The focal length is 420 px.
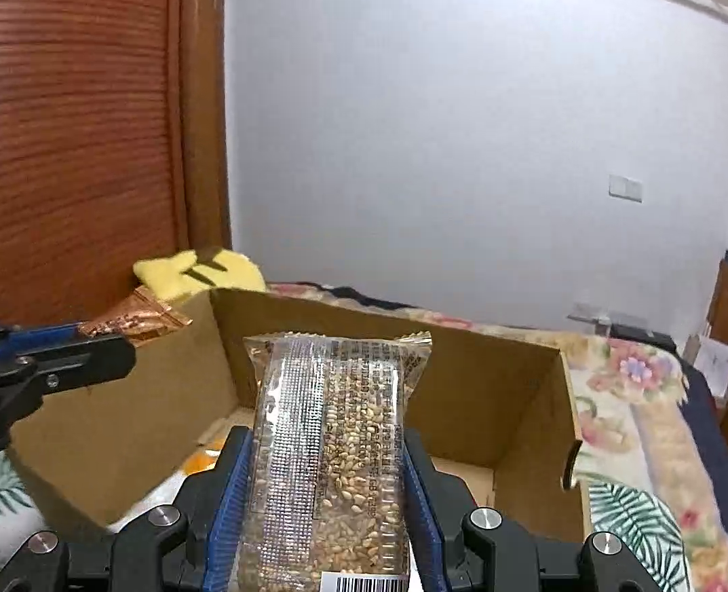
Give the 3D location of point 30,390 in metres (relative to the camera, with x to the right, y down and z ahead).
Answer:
(-0.111, 0.030, 0.104)

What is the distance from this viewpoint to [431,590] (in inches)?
2.55

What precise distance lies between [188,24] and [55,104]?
0.498 m

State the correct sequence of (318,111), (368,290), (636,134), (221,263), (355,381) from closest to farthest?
(355,381) < (221,263) < (636,134) < (318,111) < (368,290)

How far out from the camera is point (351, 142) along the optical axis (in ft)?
6.174

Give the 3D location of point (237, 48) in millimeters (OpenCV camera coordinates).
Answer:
(-619, -1311, 1841)

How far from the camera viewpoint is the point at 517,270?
73.45 inches

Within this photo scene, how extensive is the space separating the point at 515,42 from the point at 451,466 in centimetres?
180.0

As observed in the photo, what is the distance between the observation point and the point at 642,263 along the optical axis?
1.645m

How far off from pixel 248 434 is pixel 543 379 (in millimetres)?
252

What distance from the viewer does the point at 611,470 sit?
0.661m

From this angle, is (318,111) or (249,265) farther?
(318,111)

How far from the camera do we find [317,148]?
1941 millimetres

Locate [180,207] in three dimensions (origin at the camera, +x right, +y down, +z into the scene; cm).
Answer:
(-51.4, -26.0, 108.6)

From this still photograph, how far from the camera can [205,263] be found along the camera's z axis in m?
1.069

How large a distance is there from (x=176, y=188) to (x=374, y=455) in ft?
3.754

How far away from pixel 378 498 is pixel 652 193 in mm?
2005

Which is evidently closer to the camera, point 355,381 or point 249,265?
point 355,381

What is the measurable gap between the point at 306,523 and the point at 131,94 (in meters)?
1.093

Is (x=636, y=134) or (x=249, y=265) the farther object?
(x=636, y=134)

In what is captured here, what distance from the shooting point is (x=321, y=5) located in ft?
5.405

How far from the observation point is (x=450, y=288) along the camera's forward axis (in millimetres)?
2000

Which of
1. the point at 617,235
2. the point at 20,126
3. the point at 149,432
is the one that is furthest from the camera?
the point at 617,235
